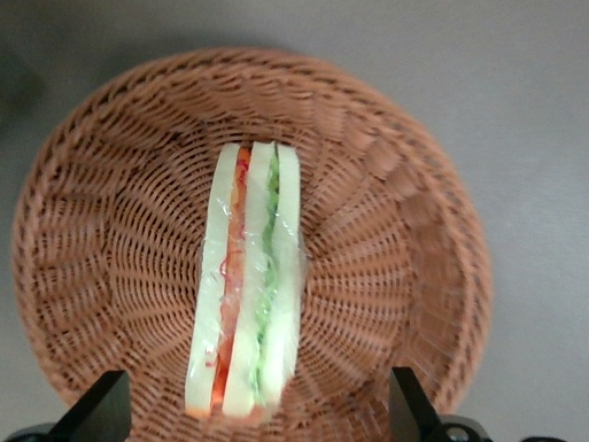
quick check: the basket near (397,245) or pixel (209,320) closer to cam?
pixel (209,320)

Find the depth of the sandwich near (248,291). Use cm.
22.0 cm

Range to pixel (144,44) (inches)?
11.7 in

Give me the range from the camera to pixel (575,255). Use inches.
11.4 in

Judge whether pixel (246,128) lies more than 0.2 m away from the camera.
yes

